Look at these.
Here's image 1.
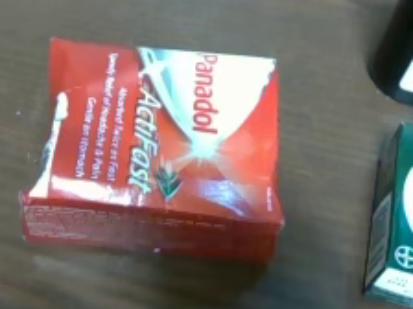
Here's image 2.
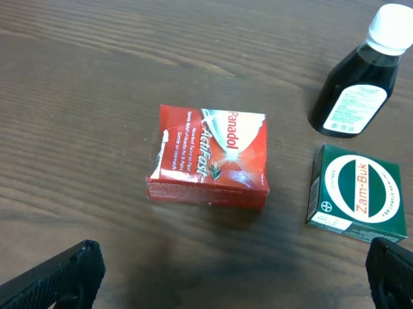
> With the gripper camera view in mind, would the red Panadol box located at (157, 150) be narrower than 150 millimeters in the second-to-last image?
yes
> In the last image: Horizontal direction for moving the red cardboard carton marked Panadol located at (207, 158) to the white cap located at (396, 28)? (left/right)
right
